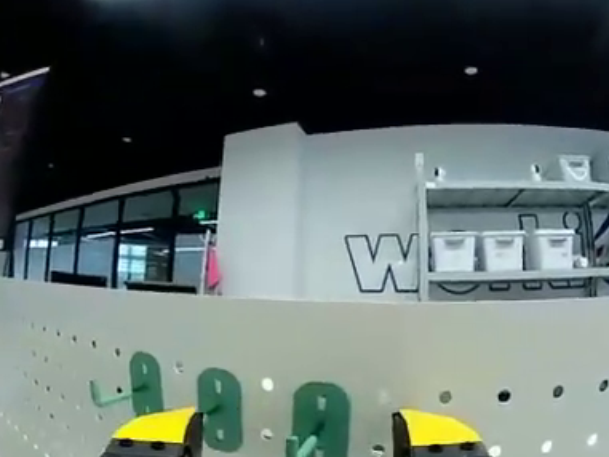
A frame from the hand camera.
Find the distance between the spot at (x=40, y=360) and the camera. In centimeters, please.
20.2 centimeters

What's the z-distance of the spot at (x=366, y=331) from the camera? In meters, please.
0.130 meters

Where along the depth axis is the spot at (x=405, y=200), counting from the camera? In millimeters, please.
2634 millimeters

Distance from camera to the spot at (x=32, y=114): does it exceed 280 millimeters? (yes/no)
yes

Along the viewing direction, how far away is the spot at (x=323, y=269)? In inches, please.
107.0 inches

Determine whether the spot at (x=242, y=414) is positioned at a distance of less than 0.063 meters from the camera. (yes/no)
no

